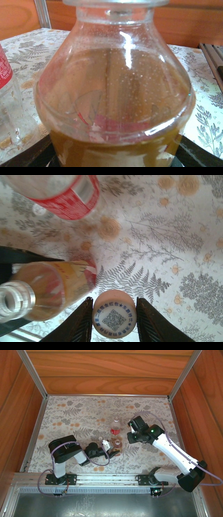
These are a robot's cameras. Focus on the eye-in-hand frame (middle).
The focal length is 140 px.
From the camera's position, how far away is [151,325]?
6.1cm

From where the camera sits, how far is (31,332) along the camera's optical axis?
29.2cm

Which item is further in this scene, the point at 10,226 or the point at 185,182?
the point at 10,226

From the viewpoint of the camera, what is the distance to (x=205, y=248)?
0.832 ft

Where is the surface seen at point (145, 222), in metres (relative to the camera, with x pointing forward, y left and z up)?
(0.264, -0.066, 0.073)

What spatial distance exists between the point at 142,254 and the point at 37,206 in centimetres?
23.2

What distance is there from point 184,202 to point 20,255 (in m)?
0.29

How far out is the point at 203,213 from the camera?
253 millimetres

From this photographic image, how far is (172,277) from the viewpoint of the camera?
0.26 metres

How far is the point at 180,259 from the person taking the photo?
0.26 m

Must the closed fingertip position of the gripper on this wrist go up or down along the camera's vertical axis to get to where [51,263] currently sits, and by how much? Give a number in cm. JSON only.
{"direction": "up", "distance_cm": 2.8}

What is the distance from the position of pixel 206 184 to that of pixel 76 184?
26.2 cm

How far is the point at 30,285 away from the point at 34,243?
0.663 feet

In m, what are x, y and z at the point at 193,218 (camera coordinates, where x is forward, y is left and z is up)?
(0.255, -0.155, 0.079)

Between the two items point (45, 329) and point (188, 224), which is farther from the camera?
point (45, 329)

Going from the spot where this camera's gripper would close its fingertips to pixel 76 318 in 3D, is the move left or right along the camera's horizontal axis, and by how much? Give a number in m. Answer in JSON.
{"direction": "left", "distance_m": 0.019}

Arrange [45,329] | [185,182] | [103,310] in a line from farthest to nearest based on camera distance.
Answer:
[45,329] > [185,182] > [103,310]

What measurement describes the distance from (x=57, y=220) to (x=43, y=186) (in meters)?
0.20

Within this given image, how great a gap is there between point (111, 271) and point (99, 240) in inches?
2.62

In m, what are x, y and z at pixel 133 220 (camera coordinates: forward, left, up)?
(0.266, -0.042, 0.077)

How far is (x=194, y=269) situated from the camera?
0.841 feet

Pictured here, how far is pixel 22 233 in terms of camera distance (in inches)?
11.41

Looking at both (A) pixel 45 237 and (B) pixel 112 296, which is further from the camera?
(A) pixel 45 237

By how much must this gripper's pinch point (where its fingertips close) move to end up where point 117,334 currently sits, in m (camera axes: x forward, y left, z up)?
(0.001, -0.002, -0.021)

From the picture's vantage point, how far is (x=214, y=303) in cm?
25.4

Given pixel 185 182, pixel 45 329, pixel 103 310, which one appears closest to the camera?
pixel 103 310

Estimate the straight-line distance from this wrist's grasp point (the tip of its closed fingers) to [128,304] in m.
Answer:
0.01
